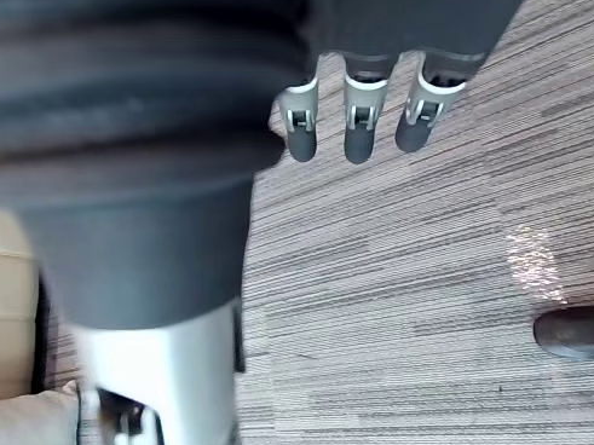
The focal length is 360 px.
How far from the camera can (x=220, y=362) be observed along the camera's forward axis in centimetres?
6.5

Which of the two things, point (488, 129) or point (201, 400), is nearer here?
point (201, 400)

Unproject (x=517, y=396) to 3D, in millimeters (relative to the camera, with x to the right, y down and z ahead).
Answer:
(307, 242, 498)

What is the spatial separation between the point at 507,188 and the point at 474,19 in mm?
552

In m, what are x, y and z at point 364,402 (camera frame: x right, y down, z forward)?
(0.114, 0.304, 0.606)

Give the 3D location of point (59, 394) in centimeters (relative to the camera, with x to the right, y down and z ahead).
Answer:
(-68.0, 49.5, 103.0)

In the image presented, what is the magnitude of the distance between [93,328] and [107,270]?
12mm

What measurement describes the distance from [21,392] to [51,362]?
0.11m

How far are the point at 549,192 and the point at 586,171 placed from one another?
0.05 metres

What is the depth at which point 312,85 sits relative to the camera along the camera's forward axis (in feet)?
0.44

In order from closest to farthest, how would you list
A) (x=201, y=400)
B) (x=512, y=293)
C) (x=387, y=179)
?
(x=201, y=400) < (x=512, y=293) < (x=387, y=179)

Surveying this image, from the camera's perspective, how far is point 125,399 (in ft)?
0.28

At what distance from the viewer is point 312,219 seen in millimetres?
726

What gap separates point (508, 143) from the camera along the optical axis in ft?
1.80

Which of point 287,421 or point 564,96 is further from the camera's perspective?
point 287,421

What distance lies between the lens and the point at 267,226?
0.79 metres

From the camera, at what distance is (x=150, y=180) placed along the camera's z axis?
46 mm

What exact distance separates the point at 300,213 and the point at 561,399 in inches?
20.00

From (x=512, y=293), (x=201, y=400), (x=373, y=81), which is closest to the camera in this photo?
(x=201, y=400)

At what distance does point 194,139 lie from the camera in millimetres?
47

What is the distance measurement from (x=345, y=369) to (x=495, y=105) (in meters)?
0.49

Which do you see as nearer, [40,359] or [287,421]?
[287,421]

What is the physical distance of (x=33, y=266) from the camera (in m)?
1.15
